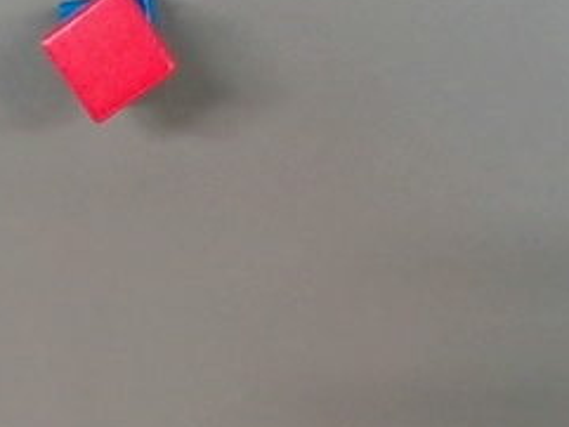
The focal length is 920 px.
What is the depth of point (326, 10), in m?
0.532
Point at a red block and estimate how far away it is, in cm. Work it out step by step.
Pixel: (112, 55)
Edges: (80, 13), (139, 95)
Apparent size = sqrt((139 - 80)^2 + (95 - 13)^2) = 101 px
Actual size ≈ 4.8 cm
Distance = focal length * actual size / apparent size = 920 * 4.8 / 101 = 43.7 cm
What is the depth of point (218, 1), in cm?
53.1
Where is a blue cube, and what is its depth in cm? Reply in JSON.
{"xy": [74, 8], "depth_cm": 48.7}
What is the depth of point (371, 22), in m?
0.533
